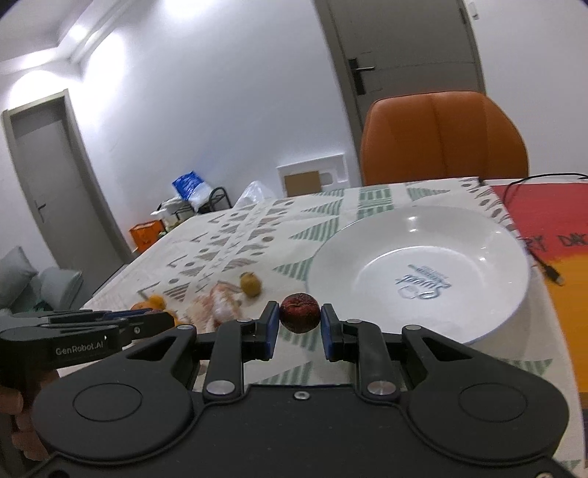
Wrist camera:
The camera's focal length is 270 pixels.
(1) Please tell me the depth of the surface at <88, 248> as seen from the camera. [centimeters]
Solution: Depth: 207.5 cm.
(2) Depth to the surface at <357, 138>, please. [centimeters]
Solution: That's 152.3 cm.
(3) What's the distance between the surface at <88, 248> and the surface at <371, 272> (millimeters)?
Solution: Around 2802 mm.
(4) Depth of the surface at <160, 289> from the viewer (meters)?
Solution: The depth is 0.357 m.
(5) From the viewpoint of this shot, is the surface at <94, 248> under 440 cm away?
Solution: Yes
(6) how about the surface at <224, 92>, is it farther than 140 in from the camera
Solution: No
